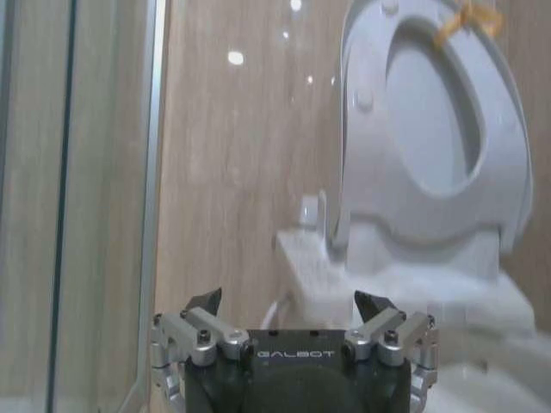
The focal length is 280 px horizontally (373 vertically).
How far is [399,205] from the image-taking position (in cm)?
50.1

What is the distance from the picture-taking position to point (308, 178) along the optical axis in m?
0.83

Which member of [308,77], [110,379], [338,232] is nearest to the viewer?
[338,232]

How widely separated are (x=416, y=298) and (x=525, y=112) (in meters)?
0.66

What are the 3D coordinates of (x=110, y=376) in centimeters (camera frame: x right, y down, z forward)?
(-41.3, 30.6, 66.8)

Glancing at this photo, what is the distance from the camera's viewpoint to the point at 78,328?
0.53m

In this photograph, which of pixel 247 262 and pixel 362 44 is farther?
pixel 247 262

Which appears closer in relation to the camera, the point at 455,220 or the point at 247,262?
the point at 455,220

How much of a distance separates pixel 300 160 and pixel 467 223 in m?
0.44

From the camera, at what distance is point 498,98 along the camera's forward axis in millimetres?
536

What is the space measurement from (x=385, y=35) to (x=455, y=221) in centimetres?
30.1

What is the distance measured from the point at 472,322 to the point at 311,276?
33.6 cm

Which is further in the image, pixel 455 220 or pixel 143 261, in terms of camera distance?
pixel 143 261

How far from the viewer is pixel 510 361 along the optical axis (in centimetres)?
46.8

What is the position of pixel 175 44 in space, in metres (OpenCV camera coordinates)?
(-0.298, -0.352, 0.782)

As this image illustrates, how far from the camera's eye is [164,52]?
2.473 ft

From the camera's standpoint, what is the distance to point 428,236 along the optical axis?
513 mm

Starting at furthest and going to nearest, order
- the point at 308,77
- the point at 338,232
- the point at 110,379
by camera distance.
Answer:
the point at 308,77 → the point at 110,379 → the point at 338,232

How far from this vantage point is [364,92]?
19.45 inches

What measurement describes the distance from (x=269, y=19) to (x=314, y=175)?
1.224 ft

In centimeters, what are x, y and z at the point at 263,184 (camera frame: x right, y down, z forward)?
(-4.9, -5.4, 80.6)

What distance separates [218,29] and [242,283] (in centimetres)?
55.3

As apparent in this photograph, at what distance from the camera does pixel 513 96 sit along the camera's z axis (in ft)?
1.78
